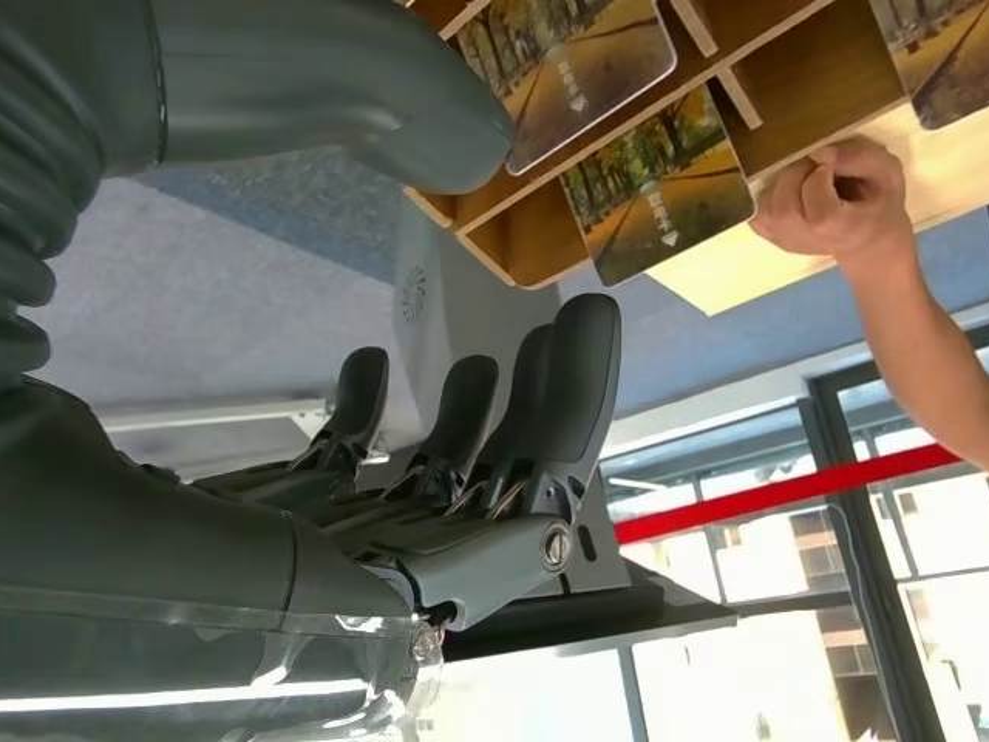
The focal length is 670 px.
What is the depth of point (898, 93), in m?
0.157
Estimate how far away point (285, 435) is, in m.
2.573
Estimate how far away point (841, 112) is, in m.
0.165
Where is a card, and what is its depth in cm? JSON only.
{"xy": [659, 194], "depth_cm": 19.1}
